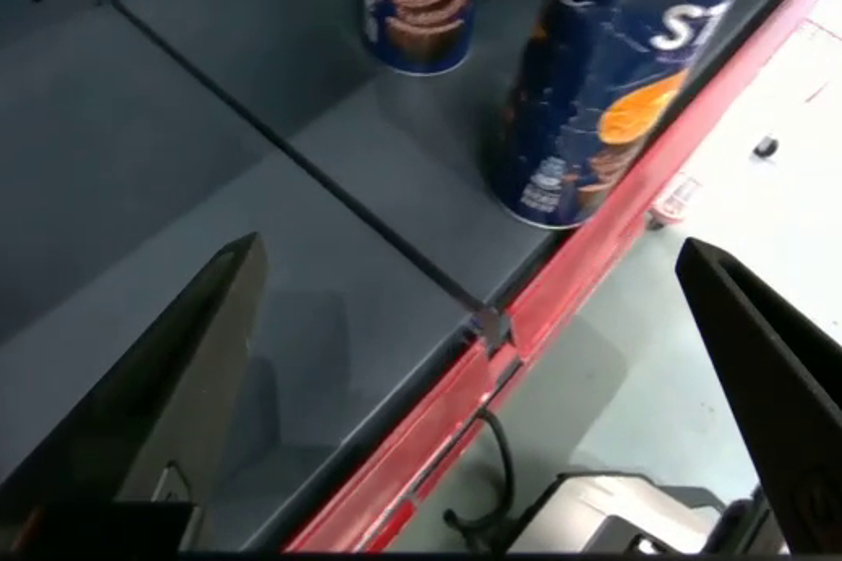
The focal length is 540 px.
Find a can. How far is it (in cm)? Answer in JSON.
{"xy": [625, 26], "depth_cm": 17.7}
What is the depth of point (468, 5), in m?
0.284
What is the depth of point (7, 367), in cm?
21.6
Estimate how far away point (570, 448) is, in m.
1.147
